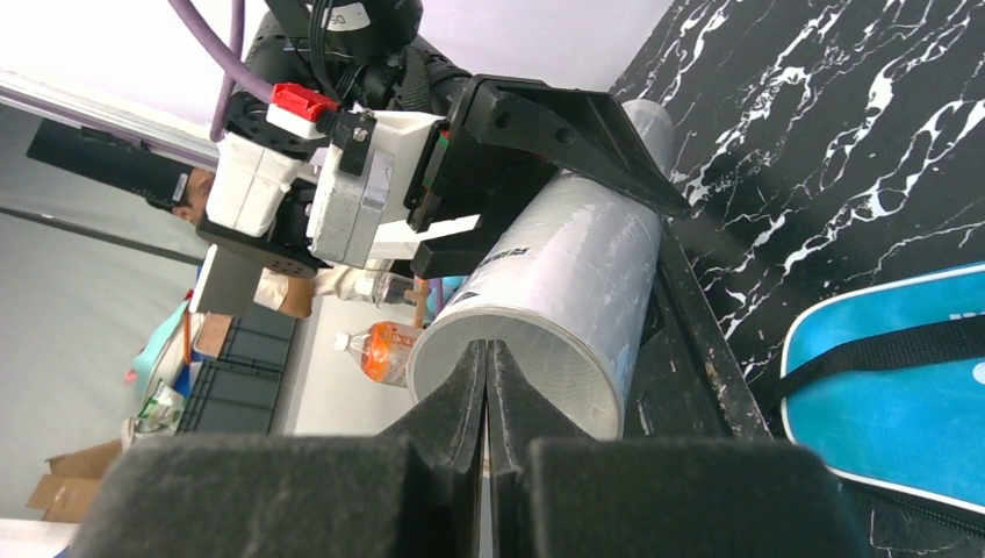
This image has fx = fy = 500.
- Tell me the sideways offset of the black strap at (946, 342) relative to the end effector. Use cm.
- From here, 22.1 cm to the right.
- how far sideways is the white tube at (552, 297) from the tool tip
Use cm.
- Maybe 1.9 cm to the right.
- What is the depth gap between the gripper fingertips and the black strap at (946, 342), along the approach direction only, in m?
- That'd be 0.054 m.
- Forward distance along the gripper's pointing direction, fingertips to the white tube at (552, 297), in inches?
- Roughly 0.4 in.
